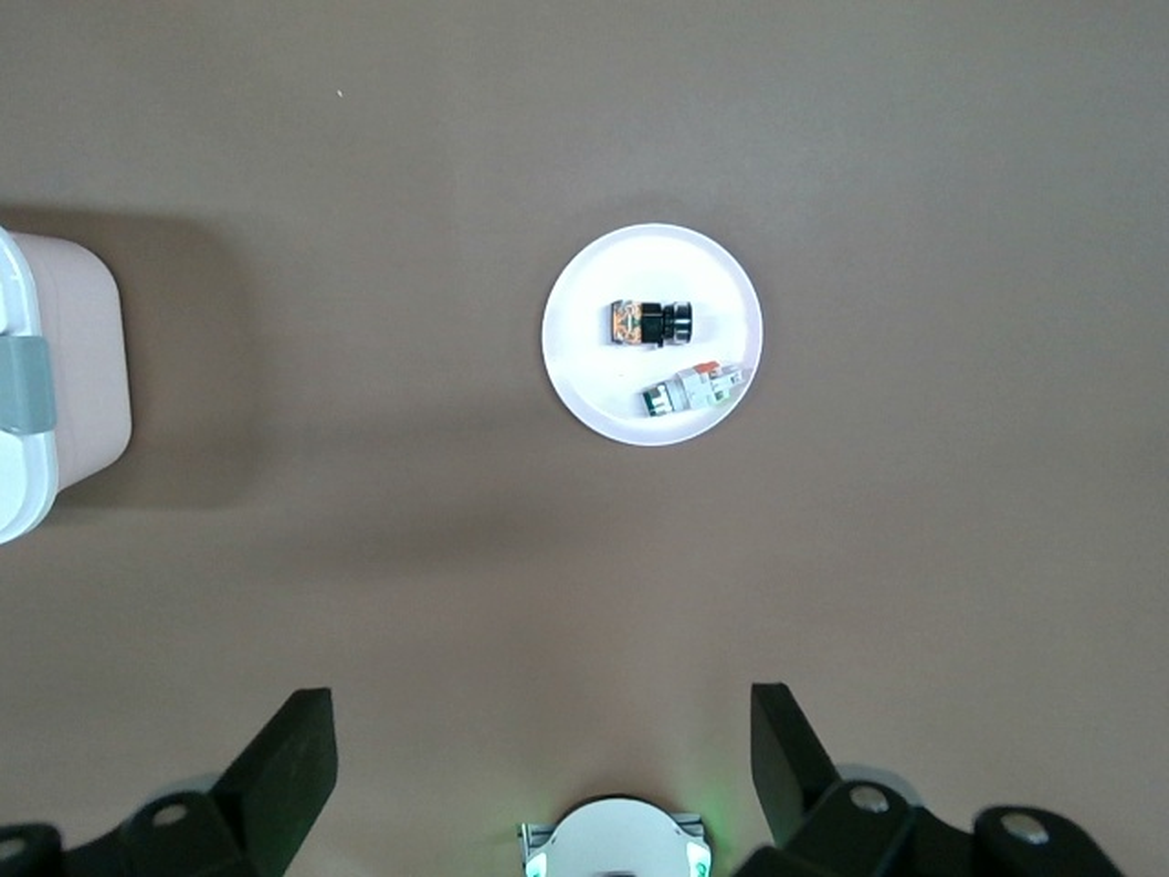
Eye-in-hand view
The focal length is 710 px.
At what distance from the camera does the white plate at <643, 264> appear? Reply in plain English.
The depth is 59.1 centimeters.

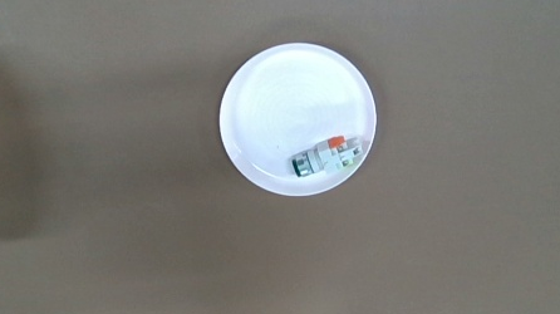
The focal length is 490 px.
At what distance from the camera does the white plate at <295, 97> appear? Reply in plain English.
The depth is 58.0 centimeters.

